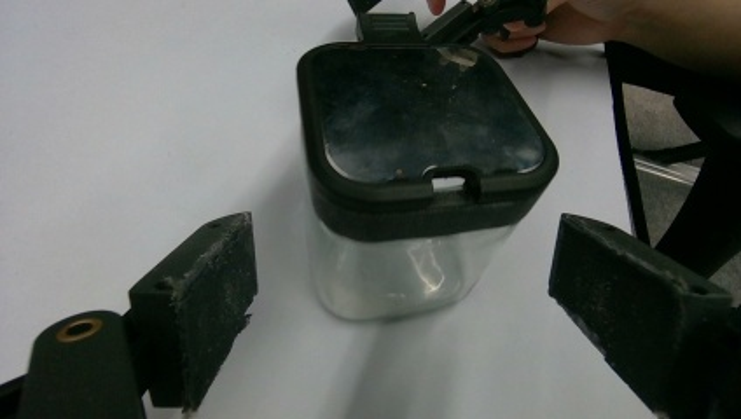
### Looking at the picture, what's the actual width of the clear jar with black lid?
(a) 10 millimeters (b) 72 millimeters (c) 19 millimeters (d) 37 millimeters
b

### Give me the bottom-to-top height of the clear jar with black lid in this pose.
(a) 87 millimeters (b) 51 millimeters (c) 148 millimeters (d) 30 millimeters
a

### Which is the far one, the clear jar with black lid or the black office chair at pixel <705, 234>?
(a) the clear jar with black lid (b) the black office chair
b

